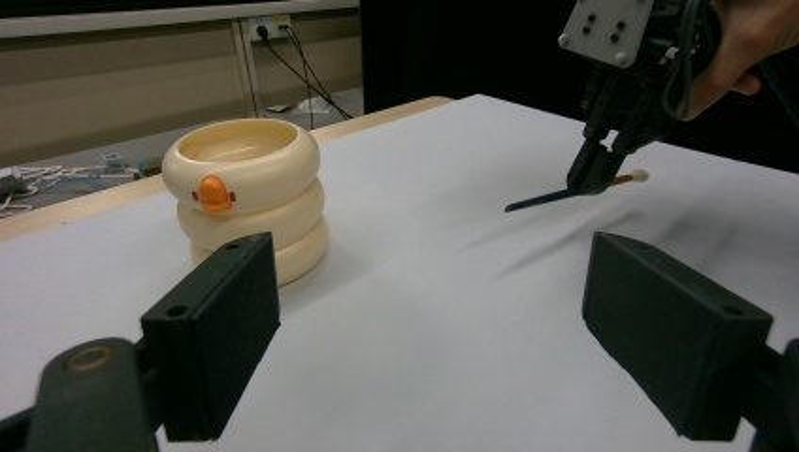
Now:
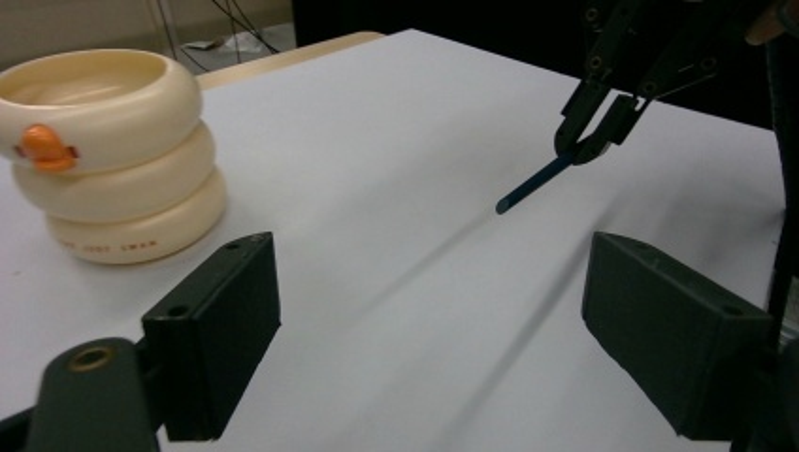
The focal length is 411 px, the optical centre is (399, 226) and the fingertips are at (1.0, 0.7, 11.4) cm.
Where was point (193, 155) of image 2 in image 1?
[309, 202]
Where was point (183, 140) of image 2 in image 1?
[304, 190]
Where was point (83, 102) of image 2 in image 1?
[238, 159]
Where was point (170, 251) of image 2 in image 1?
[285, 281]
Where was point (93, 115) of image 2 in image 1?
[247, 169]
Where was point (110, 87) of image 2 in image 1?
[248, 147]
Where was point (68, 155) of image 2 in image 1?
[229, 199]
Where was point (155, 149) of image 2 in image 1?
[286, 196]
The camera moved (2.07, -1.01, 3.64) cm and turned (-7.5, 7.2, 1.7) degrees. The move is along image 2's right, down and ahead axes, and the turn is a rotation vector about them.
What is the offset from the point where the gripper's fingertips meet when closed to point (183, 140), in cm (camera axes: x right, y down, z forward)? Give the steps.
Match in image 1: (304, 190)
Lens distortion: small
Corrected for the turn = (304, 190) rotated by (7.5, -7.2, -1.7) degrees = (243, 136)
Shift in x = 243 - 183 = 60 px
Pixels from centre = 243 - 399 = -156 px
Depth = (focal length * move right - pixels from centre * move ahead) / shift = (411 * 2.07 - (-156) * 3.64) / 60 = (850.77 - (-567.84)) / 60 = 1418.61 / 60 = 23.6 cm
Right of the camera = (x - centre x) * depth / focal length = (183 - 399) * 23.6 / 411 = -12.4 cm
Down from the camera = (y - centre y) * depth / focal length = (140 - 226) * 23.6 / 411 = -4.9 cm
From the fingertips = (right, down, depth) - fingertips = (-12.4, -4.9, 23.6) - (1.0, 0.7, 11.4) = (-13.4, -5.6, 12.2) cm
If I closed now, would that point be between the fingertips? no
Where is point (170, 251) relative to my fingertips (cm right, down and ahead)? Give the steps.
Match in image 1: (285, 281)
Lens distortion: small
Corrected for the turn = (285, 281) rotated by (7.5, -7.2, -1.7) degrees = (229, 232)
Shift in x = 229 - 170 = 59 px
Pixels from centre = 229 - 399 = -170 px
Depth = (focal length * move right - pixels from centre * move ahead) / shift = (411 * 2.07 - (-170) * 3.64) / 59 = (850.77 - (-618.8)) / 59 = 1469.57 / 59 = 24.9 cm
Right of the camera = (x - centre x) * depth / focal length = (170 - 399) * 24.9 / 411 = -13.9 cm
Down from the camera = (y - centre y) * depth / focal length = (251 - 226) * 24.9 / 411 = 1.5 cm
From the fingertips = (right, down, depth) - fingertips = (-13.9, 1.5, 24.9) - (1.0, 0.7, 11.4) = (-14.9, 0.8, 13.5) cm
If I closed now, would that point be between the fingertips? no
